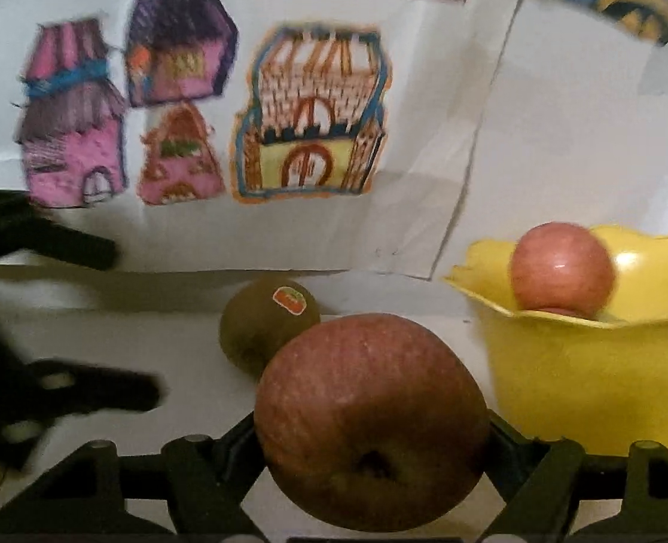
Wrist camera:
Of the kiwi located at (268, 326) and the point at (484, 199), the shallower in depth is the kiwi located at (268, 326).
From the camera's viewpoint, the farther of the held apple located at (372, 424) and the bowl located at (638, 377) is the bowl.
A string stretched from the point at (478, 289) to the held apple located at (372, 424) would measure 15.9 cm.
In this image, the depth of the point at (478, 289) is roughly 23.6 cm.
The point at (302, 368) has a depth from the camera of 10.4 cm.
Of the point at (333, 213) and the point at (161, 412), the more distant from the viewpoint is the point at (333, 213).
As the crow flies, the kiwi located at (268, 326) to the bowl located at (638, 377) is 17.6 cm.
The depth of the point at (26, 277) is 26.1 cm.
